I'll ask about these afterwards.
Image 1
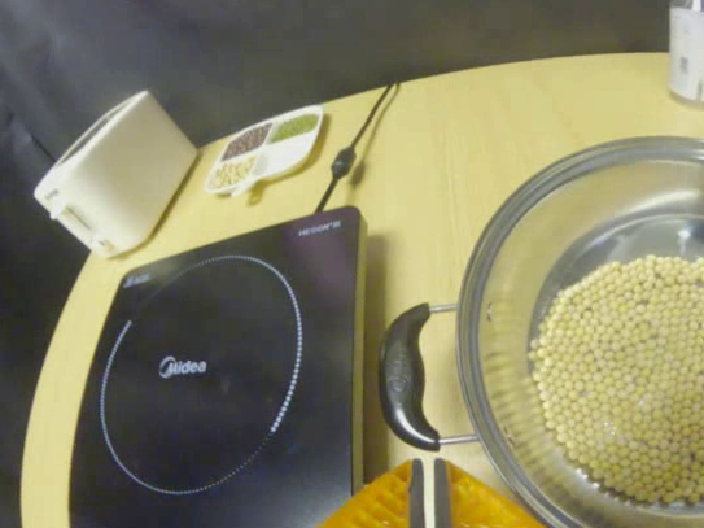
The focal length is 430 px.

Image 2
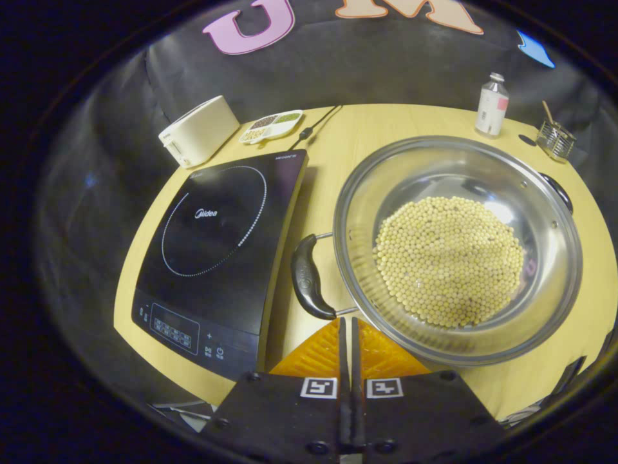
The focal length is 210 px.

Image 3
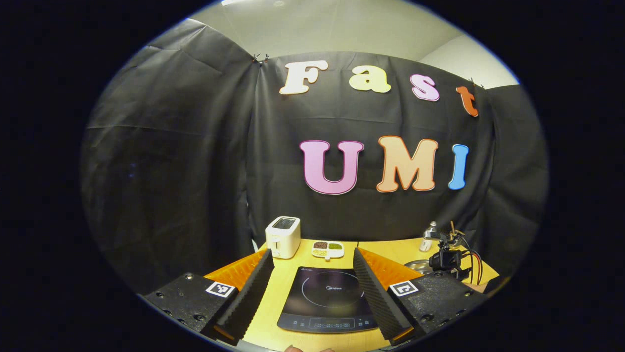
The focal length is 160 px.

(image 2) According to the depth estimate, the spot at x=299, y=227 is 0.279 m from the camera.
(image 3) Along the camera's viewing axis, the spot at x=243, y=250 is 0.806 m out.
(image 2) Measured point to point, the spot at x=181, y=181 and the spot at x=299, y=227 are 0.450 m apart.
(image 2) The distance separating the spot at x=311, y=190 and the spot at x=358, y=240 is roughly 0.146 m.
